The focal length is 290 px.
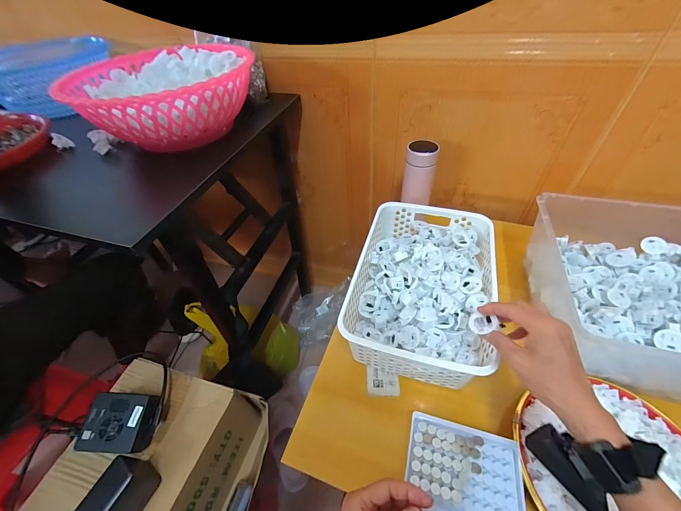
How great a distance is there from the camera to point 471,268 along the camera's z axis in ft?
1.570

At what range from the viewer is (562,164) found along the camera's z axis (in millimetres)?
603

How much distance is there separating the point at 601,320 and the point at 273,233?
0.648 m

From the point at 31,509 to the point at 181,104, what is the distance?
55.9 centimetres

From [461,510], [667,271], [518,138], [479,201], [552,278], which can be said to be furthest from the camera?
[479,201]

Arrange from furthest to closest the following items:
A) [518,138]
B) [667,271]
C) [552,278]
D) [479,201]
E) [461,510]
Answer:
1. [479,201]
2. [518,138]
3. [667,271]
4. [552,278]
5. [461,510]

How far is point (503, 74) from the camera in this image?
1.735 feet

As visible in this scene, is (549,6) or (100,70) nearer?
(549,6)

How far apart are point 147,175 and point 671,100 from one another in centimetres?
96.1

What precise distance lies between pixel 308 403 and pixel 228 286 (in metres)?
0.278

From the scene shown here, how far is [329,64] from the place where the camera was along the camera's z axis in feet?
1.968

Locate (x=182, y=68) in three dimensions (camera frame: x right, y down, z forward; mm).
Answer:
(-265, -313, 488)

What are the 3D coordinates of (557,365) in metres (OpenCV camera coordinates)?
(0.205, 0.104, 0.274)

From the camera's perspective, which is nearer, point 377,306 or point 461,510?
point 461,510

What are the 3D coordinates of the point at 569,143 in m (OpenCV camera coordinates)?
(0.451, -0.221, 0.573)

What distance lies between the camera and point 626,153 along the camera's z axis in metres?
0.560

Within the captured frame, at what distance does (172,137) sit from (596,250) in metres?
0.756

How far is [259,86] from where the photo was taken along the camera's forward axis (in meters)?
0.610

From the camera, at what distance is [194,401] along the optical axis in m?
0.450

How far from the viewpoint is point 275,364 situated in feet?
2.941

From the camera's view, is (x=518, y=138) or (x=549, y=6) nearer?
(x=549, y=6)

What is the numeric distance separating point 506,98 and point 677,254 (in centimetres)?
39.6

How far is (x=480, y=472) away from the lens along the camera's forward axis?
0.344 meters
